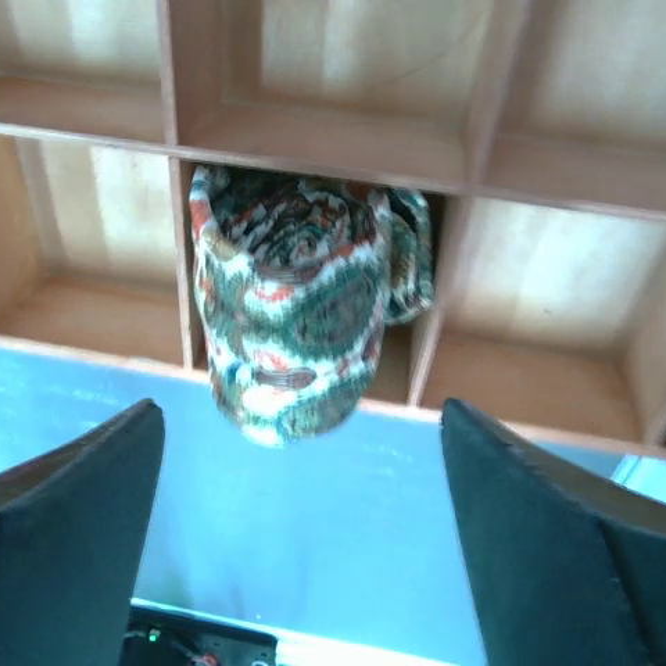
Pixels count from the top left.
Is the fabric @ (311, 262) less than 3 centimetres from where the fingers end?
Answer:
no
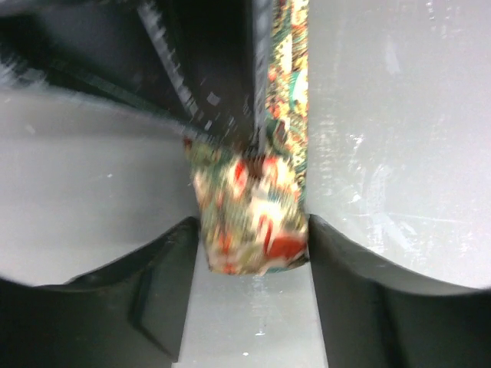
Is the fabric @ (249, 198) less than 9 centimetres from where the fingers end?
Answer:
yes
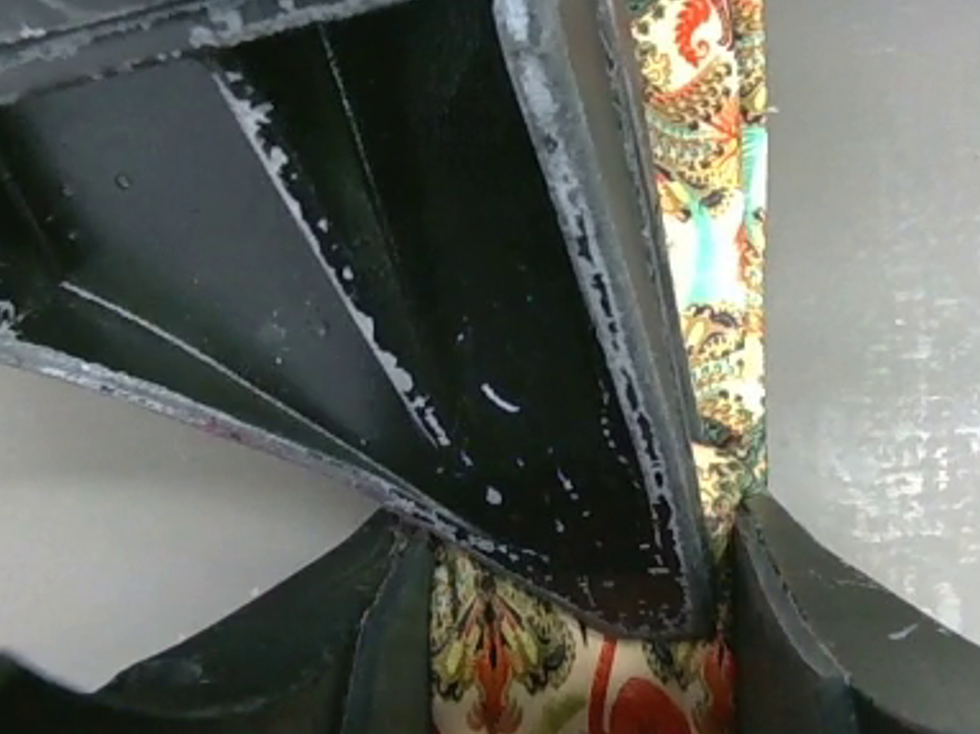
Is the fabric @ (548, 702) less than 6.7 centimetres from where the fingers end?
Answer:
yes
